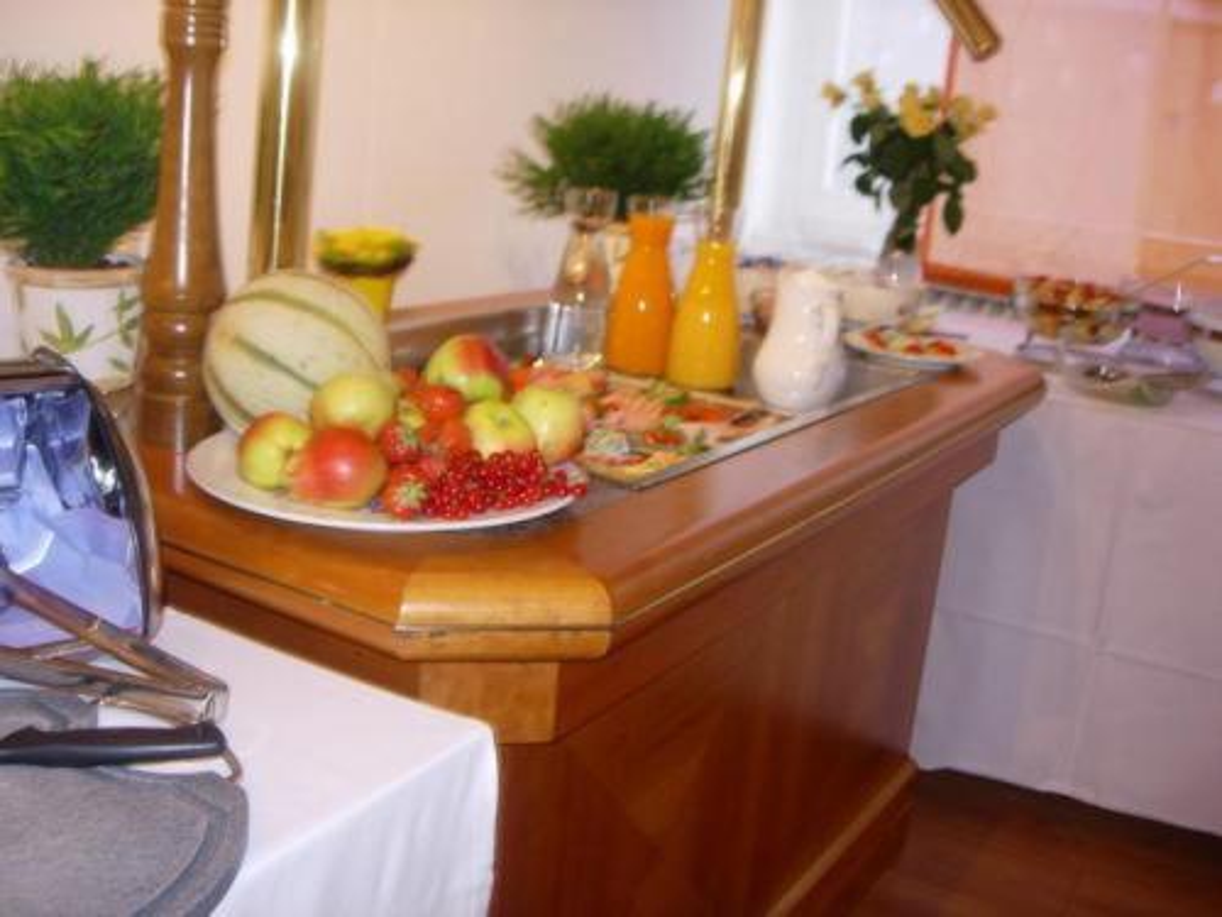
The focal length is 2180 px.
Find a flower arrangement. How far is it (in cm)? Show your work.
Pixel: (910, 152)
Edges: (868, 72), (951, 233)
Size in the image = sqrt((951 - 868)^2 + (233 - 72)^2) = 181 px
Real size: about 26.7 cm
Depth = focal length * real size / size in the image = 2180 * 26.7 / 181 = 321.6 cm
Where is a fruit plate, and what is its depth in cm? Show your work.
Pixel: (270, 504)
Edges: (186, 470), (568, 504)
Size in the image = sqrt((568 - 186)^2 + (504 - 470)^2) = 384 px
Real size: about 36.5 cm
Depth = focal length * real size / size in the image = 2180 * 36.5 / 384 = 207.2 cm
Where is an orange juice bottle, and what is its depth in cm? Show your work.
Pixel: (643, 294)
Edges: (634, 372), (653, 199)
Size in the image = sqrt((653 - 634)^2 + (372 - 199)^2) = 174 px
Real size: about 21.7 cm
Depth = focal length * real size / size in the image = 2180 * 21.7 / 174 = 271.9 cm
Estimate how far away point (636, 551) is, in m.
2.025
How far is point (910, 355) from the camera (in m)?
2.910
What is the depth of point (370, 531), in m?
2.013
